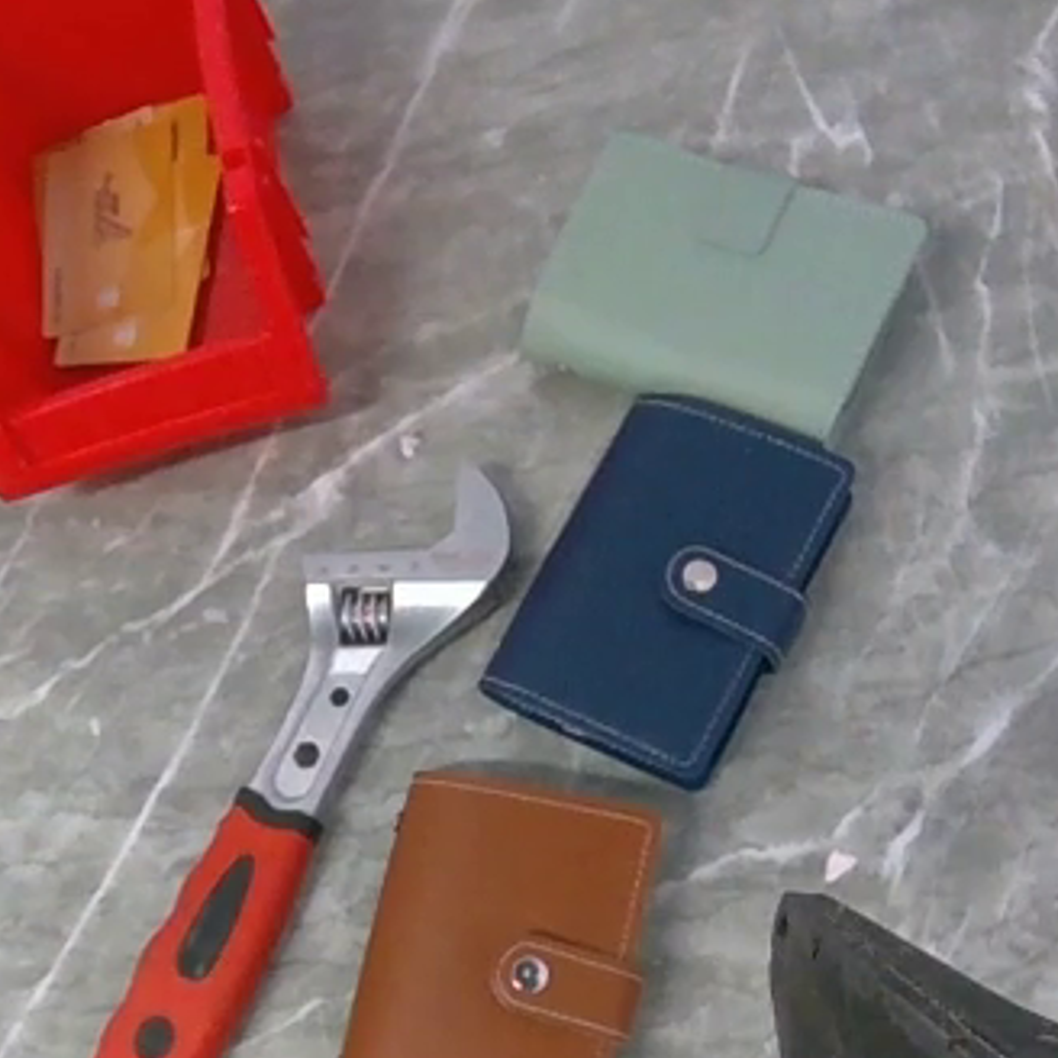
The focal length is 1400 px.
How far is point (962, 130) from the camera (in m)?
0.447
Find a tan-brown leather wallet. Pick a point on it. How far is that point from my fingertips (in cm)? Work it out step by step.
Where the fingertips would meet: pixel (354, 915), depth ≈ 14.9 cm
Tan-brown leather wallet: pixel (491, 1017), depth ≈ 38.2 cm
Ahead = object depth − fingertip depth = 38.2 − 14.9 = 23.3 cm
Right of the fingertips ≈ 2.8 cm
Down from the fingertips ≈ 5.7 cm
Total distance = √(ahead² + right² + down²) = √(23.3² + 2.8² + 5.7²) = 24.1 cm
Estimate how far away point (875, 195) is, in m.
0.449
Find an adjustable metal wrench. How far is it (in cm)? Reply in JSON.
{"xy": [388, 598], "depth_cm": 43.8}
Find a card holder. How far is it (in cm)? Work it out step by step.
Pixel: (662, 608)
Edges: (594, 747), (757, 421)
Apparent span = √((757 − 594)² + (747 − 421)²) = 364 px
Real span ≈ 10.7 cm
Distance from the camera = focal length × real span ÷ apparent span = 1400 × 10.7 ÷ 364 = 41.2 cm
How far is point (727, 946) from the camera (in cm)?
39.3
